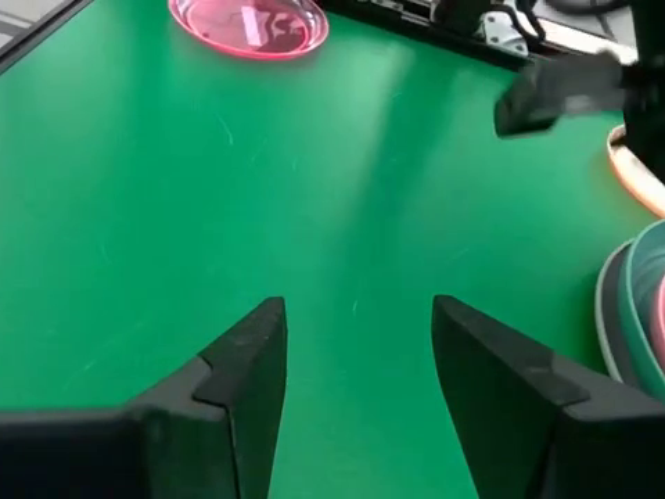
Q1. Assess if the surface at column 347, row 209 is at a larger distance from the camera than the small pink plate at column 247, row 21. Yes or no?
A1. no

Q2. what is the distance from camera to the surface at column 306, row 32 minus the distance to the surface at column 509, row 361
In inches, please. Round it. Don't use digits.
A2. fifteen inches

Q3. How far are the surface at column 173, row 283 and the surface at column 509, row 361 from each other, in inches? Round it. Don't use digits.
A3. nine inches

